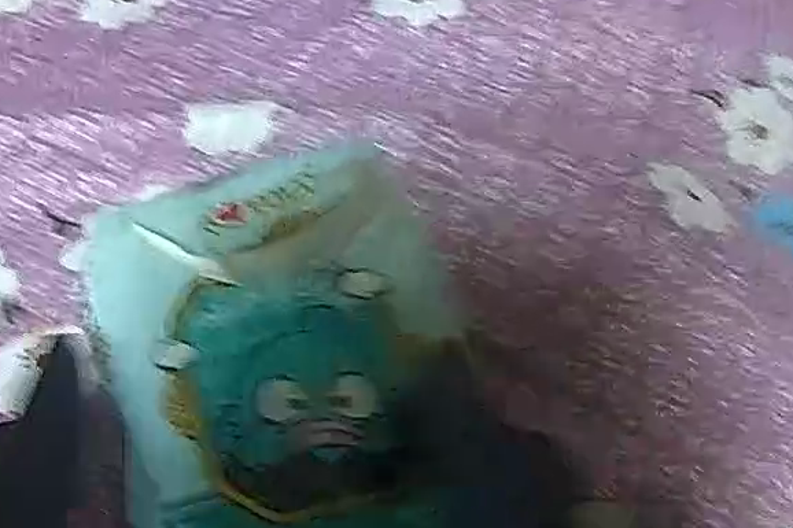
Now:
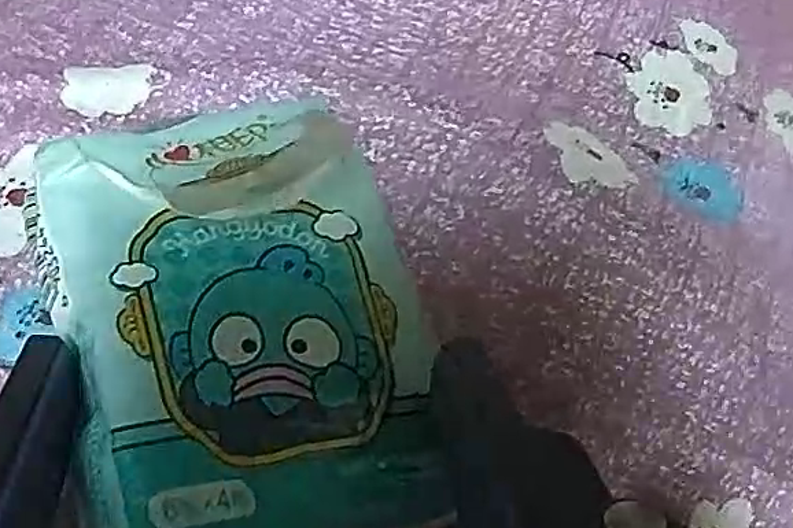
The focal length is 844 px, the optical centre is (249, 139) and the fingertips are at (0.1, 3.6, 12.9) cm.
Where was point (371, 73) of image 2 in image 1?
[481, 114]
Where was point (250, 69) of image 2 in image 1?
[369, 108]
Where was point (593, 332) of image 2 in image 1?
[700, 371]
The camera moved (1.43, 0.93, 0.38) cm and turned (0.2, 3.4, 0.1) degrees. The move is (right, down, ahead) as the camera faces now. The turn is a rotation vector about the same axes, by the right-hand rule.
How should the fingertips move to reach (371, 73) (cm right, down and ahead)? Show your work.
In image 1: (481, 114)
Lens distortion: too large to triangulate
Estimated depth ≈ 17.8 cm
Right of the camera = (x − centre x) × depth ÷ focal length = (371 − 249) × 17.8 ÷ 844 = 2.6 cm
Down from the camera = (y − centre y) × depth ÷ focal length = (73 − 139) × 17.8 ÷ 844 = -1.4 cm
Offset = (right, down, depth) − fingertips = (2.6, -1.4, 17.8) − (0.1, 3.6, 12.9) = (2.5, -5.0, 4.9) cm
Between the fingers? no
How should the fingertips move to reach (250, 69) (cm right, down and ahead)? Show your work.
In image 1: (369, 108)
Lens distortion: small
Without the rotation = (369, 108) rotated by (-0.2, -3.4, -0.1) degrees = (318, 111)
Disparity in x = 318 − 250 = 68 px
Pixels from centre = 318 − 249 = 69 px
Depth = (focal length × move right − pixels from centre × move ahead) ÷ disparity = (844 × 1.43 − 69 × 0.38) ÷ 68 = (1206.92 − 26.22) ÷ 68 = 1180.7 ÷ 68 = 17.4 cm
Right of the camera = (x − centre x) × depth ÷ focal length = (250 − 249) × 17.4 ÷ 844 = 0.0 cm
Down from the camera = (y − centre y) × depth ÷ focal length = (69 − 139) × 17.4 ÷ 844 = -1.4 cm
Offset = (right, down, depth) − fingertips = (0.0, -1.4, 17.4) − (0.1, 3.6, 12.9) = (-0.1, -5.0, 4.5) cm
Between the fingers? no
